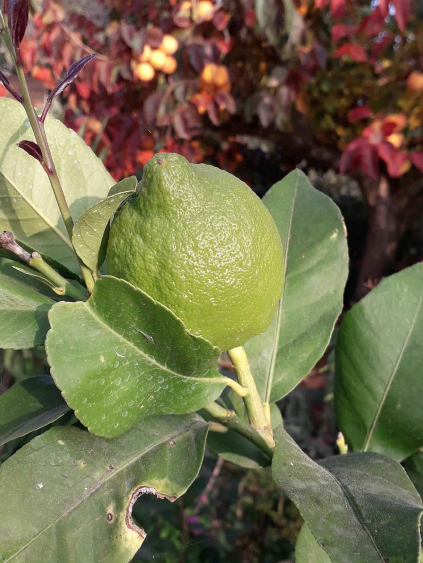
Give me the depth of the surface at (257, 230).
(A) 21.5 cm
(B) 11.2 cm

(A)

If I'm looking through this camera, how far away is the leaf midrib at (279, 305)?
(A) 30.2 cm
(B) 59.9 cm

(A)

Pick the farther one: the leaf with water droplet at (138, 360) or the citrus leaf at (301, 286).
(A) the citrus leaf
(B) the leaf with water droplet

(A)

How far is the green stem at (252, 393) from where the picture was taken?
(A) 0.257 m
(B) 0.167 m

(A)

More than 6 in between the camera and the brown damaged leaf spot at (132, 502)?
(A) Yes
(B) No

(A)

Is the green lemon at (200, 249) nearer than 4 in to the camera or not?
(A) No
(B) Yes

(A)

